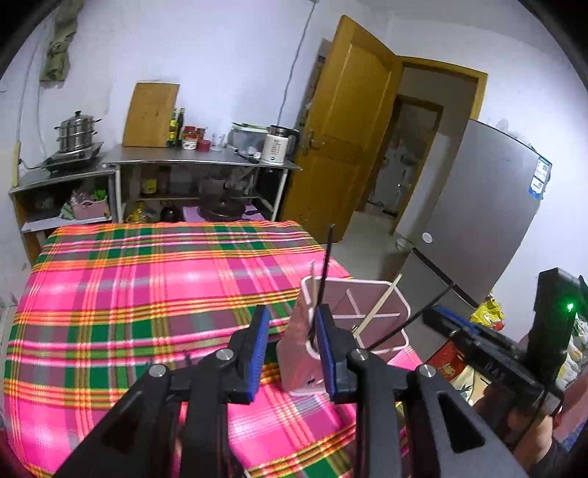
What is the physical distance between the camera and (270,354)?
32.0 centimetres

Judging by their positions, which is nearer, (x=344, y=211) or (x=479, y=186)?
(x=479, y=186)

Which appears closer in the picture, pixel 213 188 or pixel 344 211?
pixel 213 188

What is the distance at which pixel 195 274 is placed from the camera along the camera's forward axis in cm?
40.8

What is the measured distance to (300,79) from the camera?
1397mm

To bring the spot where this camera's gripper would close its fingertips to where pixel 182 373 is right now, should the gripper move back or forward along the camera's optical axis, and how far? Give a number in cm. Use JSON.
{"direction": "back", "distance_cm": 6.3}

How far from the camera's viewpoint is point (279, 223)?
2.285 feet

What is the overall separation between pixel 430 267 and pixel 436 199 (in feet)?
6.161

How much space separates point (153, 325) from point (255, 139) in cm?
135.7

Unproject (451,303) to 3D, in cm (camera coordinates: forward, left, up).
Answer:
(89.2, -79.8, -25.2)

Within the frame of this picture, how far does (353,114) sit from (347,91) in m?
0.198

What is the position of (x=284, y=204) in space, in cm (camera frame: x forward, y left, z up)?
(163.0, 4.0, 35.4)

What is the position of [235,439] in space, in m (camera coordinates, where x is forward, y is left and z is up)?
(0.196, 0.066, -0.223)

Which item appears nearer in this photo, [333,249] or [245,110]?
[245,110]

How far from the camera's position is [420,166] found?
8.006 ft

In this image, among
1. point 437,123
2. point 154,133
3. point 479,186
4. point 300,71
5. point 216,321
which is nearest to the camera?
point 216,321

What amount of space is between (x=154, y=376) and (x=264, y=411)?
0.239m

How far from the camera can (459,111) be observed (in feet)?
5.733

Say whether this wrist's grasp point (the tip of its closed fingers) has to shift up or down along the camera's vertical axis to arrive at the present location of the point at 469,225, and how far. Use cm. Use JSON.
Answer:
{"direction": "up", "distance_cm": 16.2}

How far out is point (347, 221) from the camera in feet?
7.131

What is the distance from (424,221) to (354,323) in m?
2.838

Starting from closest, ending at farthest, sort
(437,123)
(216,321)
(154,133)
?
(216,321) → (154,133) → (437,123)

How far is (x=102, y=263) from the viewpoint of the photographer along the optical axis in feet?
1.129

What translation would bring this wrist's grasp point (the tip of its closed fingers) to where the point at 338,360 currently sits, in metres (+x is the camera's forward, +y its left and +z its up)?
(-0.056, -0.018, -0.005)

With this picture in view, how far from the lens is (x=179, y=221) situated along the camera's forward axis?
1.410 meters

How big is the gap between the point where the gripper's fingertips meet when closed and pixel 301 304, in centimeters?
13.1

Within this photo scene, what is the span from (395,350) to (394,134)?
3674 mm
